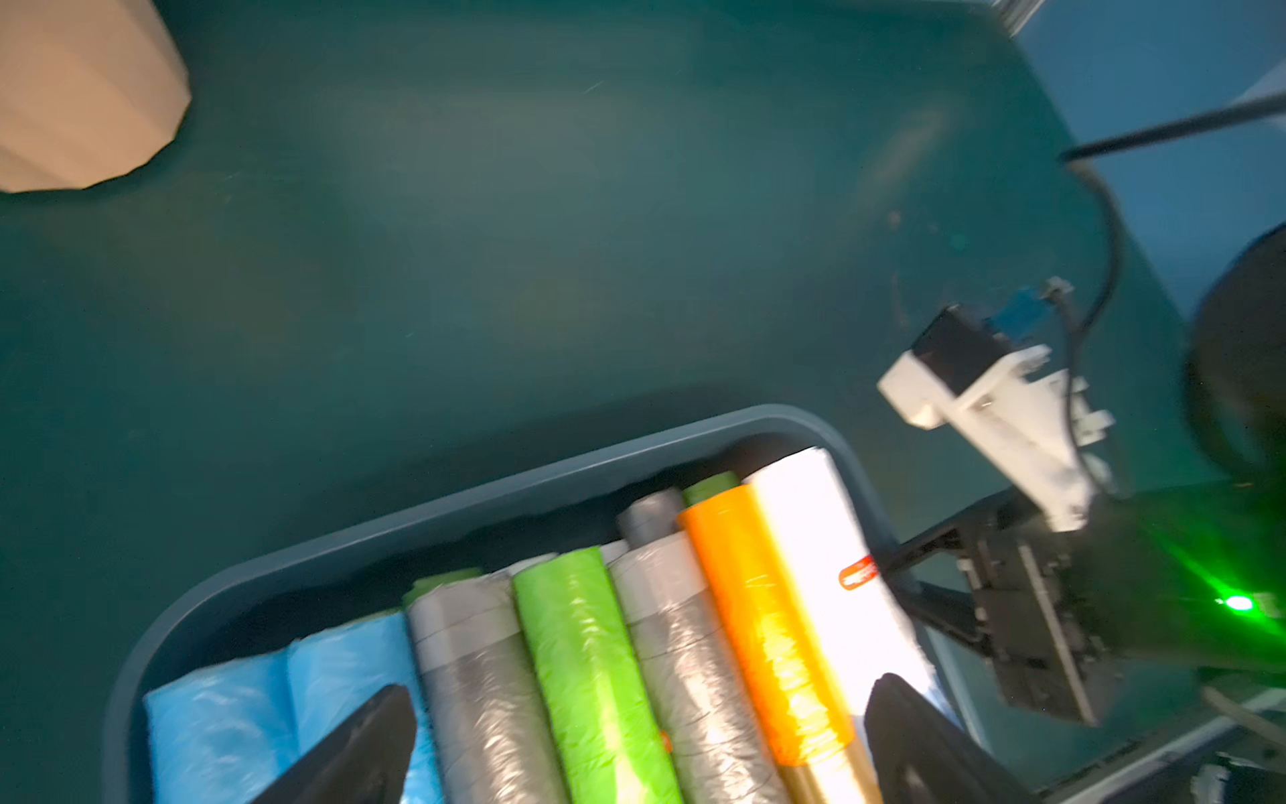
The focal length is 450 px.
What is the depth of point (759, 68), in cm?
44.5
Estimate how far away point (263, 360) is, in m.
0.28
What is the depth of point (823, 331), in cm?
36.7
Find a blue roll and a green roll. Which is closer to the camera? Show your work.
Blue roll: pixel (221, 718), depth ≈ 16.1 cm
Green roll: pixel (609, 741), depth ≈ 18.2 cm
Comparison: 16.1 < 18.2
Closer to the camera: blue roll
